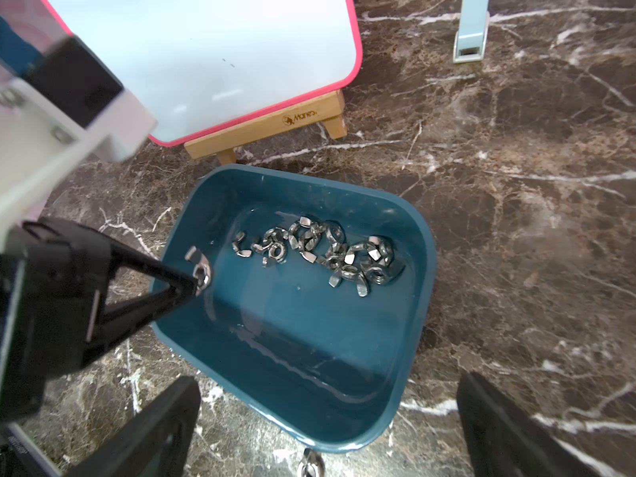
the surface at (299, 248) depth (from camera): 27.7 cm.
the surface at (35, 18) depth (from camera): 53.6 cm.
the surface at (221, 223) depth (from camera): 30.6 cm.
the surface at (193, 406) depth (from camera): 9.3 cm.
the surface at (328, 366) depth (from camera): 23.4 cm.
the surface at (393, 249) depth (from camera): 24.2 cm.
